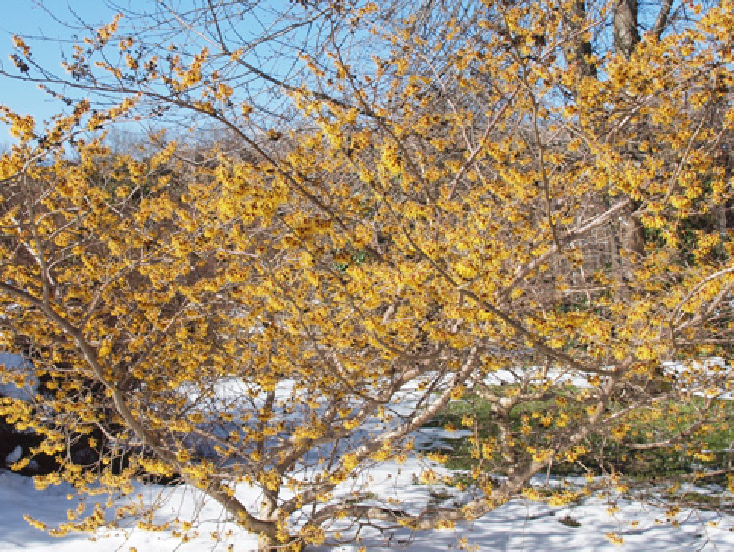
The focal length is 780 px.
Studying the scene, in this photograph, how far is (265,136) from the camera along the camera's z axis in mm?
3355

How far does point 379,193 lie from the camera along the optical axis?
2748 mm

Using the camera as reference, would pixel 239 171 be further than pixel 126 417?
No

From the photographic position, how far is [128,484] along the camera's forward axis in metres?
3.70

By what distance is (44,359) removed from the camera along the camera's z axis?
4.49 m

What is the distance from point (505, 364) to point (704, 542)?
2.12 meters

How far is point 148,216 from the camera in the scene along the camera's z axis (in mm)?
3991

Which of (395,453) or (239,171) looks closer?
(239,171)

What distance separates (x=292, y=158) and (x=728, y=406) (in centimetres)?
337

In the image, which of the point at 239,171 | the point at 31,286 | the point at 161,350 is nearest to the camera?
the point at 239,171

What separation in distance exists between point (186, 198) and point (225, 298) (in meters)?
0.87

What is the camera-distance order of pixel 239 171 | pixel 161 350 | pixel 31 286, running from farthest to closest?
pixel 161 350 > pixel 31 286 > pixel 239 171

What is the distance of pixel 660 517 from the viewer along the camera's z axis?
17.1 feet

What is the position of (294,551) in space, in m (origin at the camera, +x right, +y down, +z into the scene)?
(-0.43, 1.60, 4.57)

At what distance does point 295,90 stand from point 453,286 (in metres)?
0.99

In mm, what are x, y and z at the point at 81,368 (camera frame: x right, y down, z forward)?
(-1478, 480, 3949)

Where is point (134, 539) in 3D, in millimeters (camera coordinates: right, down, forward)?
(-1517, 1712, 5035)

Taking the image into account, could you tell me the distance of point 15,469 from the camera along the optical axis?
14.6 feet

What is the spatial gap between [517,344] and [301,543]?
1.69m

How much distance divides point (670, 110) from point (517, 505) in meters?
3.44

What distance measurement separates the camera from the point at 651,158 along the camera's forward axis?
3414 mm

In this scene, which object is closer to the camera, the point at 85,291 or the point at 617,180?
the point at 617,180

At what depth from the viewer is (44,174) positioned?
3675 mm
